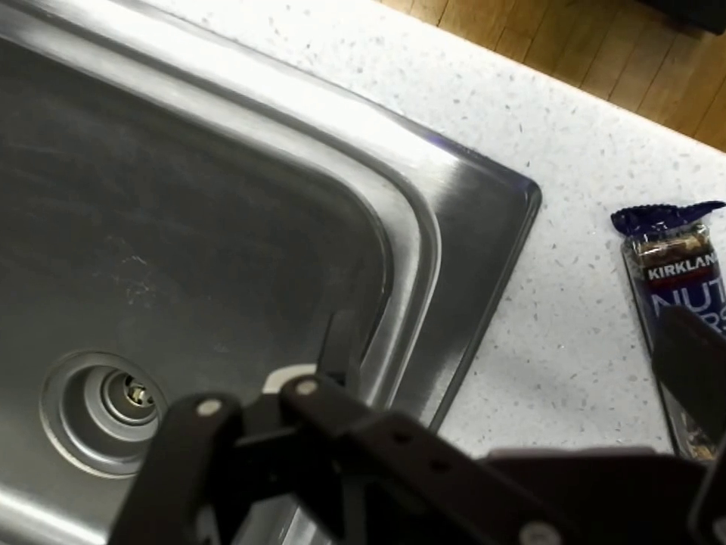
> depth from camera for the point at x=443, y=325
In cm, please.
26.7
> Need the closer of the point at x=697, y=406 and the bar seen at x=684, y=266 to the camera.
point at x=697, y=406
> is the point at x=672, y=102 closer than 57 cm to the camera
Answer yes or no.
No.
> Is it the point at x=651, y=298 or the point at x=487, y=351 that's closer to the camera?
point at x=651, y=298
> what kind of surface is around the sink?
it's a white speckled countertop.
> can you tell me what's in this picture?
a metal sink set in a speckled white counter, with a wrapped kirkland nut bar to the right, a bit of wood floor at the top and dark gripper parts in front.
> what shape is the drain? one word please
round
